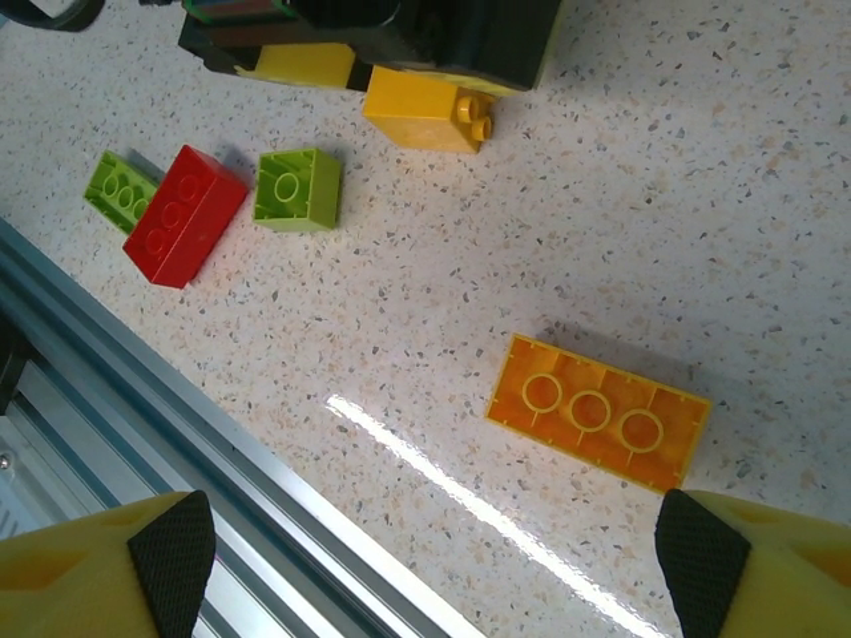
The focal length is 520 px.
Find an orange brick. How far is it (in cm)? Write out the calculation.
Pixel: (599, 412)
Edge pixels: (497, 380), (694, 450)
Size in pixels = √((694 - 497)² + (450 - 380)²) = 209 px
Real size ≈ 6.3 cm
Distance = focal length × real size / size in pixels = 520 × 6.3 / 209 = 15.7 cm
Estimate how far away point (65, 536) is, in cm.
7.2
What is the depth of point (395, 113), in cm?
19.3
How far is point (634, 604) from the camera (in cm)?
17.4
